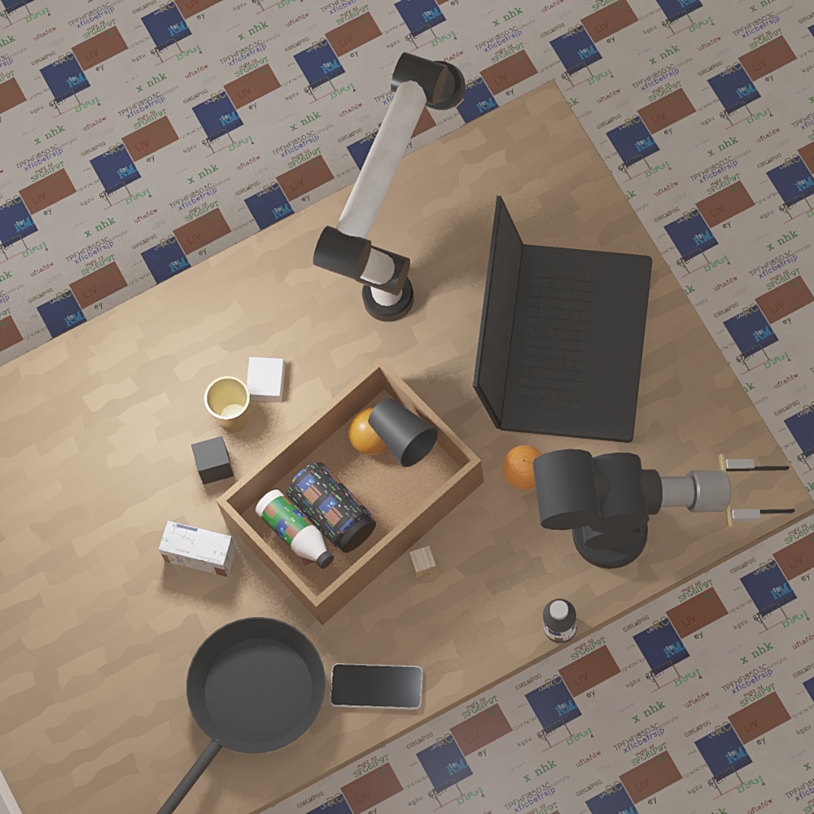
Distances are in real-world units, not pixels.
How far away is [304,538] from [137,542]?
329mm

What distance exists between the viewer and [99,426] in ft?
18.281

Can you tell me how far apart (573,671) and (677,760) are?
0.261 m

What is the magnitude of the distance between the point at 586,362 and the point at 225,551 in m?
0.723

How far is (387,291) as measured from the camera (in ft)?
17.942

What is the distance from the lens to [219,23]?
649.5 centimetres

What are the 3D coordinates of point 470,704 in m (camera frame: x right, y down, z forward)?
(0.122, 0.568, 5.982)

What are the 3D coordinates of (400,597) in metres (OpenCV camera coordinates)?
(-0.012, 0.329, 5.431)

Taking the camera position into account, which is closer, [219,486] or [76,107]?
[219,486]

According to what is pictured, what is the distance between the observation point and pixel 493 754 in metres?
5.946

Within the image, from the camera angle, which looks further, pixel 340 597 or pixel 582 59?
pixel 582 59

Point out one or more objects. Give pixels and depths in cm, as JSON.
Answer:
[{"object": "cup", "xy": [229, 403], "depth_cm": 555.8}, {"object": "box", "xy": [265, 379], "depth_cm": 554.2}]

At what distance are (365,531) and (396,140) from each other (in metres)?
0.683

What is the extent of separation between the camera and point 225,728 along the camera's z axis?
17.621ft

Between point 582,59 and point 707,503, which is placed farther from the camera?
point 582,59

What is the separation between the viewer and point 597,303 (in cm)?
557.3

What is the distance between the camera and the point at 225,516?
17.832 feet

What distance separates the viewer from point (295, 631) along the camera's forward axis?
5.380m
